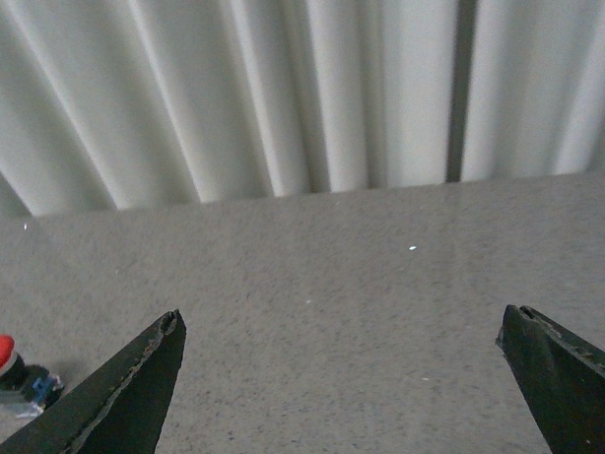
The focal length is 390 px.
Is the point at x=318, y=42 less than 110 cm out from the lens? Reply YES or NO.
YES
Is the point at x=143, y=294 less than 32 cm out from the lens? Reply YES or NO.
NO
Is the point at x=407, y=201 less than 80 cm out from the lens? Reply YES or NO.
YES
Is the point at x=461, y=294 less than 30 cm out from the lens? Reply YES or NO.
NO
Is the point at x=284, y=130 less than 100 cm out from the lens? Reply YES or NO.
YES
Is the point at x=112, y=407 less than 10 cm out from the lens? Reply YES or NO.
YES
